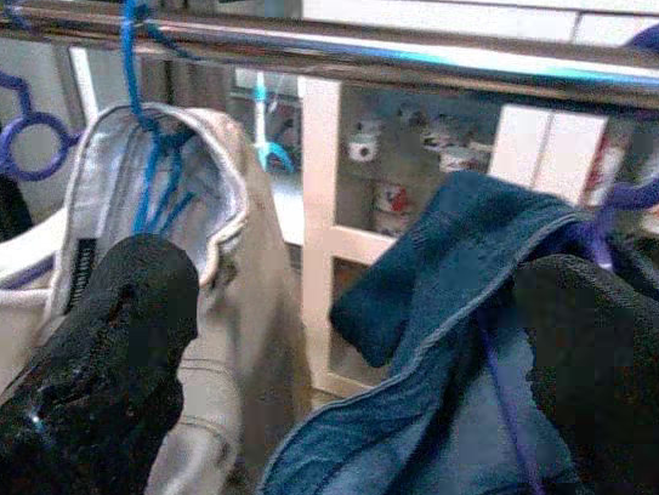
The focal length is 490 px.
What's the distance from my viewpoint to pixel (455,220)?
11.4 in
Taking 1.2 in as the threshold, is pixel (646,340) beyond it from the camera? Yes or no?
Yes
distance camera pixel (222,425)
10.2 in
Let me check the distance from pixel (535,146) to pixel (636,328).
25.7 in
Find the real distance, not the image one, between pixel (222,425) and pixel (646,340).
9.0 in
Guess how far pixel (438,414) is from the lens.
10.6 in
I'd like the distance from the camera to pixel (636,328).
2.8 in
